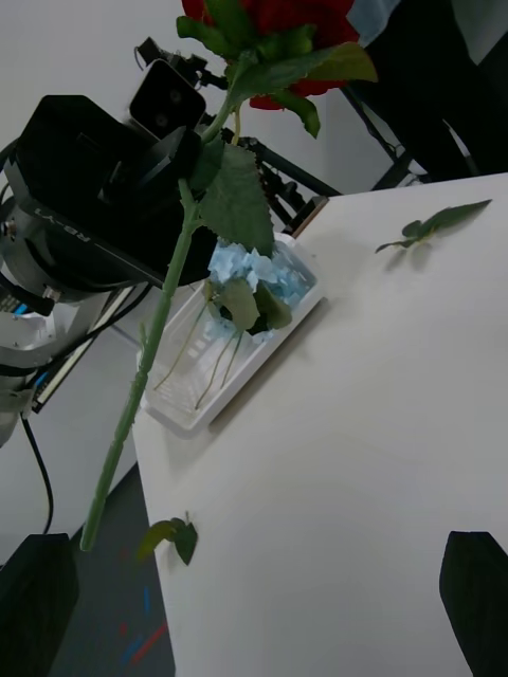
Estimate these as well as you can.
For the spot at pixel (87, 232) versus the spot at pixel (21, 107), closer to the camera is the spot at pixel (87, 232).
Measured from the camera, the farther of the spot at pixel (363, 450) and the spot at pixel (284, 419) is the spot at pixel (284, 419).
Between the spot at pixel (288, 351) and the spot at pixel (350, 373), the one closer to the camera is the spot at pixel (350, 373).
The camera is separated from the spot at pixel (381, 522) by 37.7 cm.
